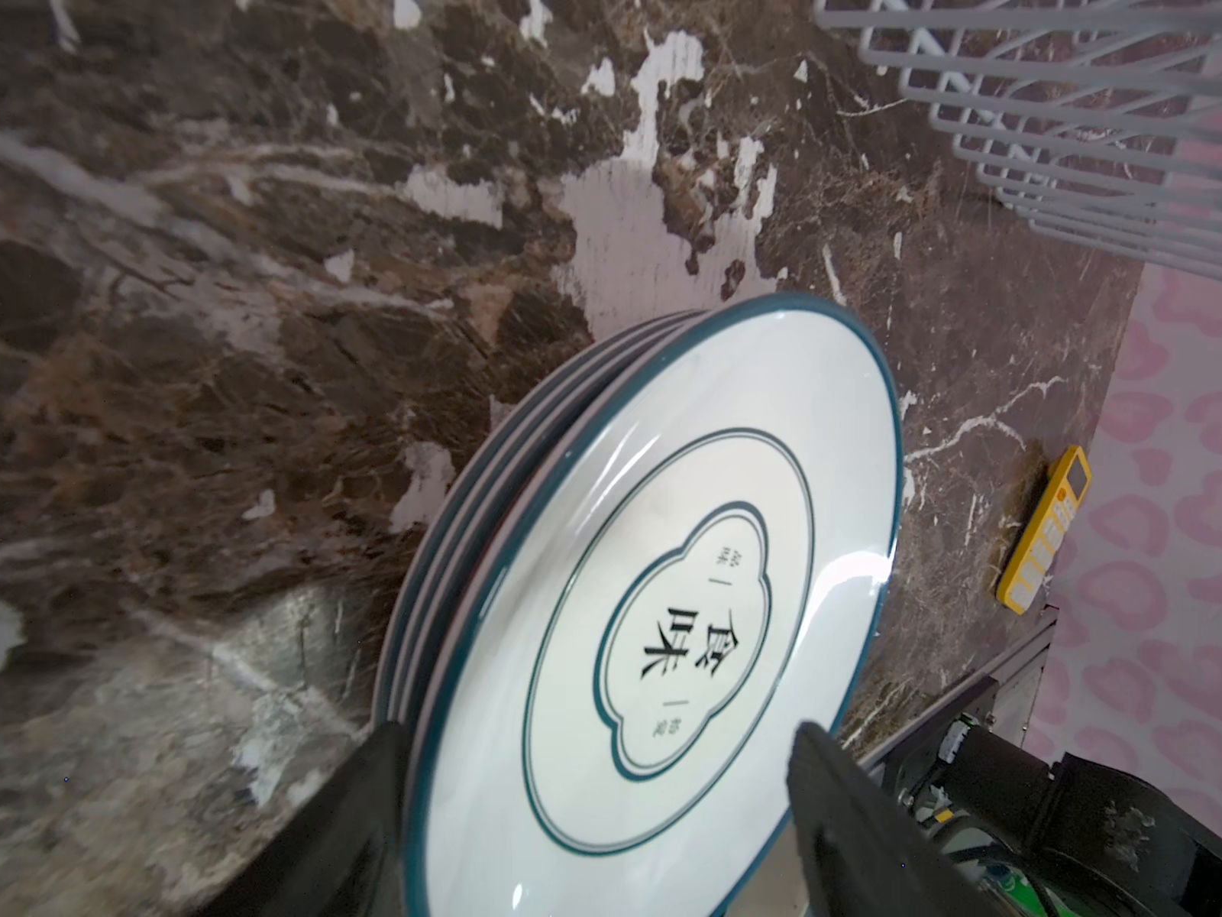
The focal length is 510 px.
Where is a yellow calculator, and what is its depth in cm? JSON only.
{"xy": [1070, 475], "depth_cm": 44.5}
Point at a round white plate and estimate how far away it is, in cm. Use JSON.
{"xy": [663, 625], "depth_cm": 15.5}
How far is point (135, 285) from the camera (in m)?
0.094
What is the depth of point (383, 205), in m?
0.114
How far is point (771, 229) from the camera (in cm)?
18.7
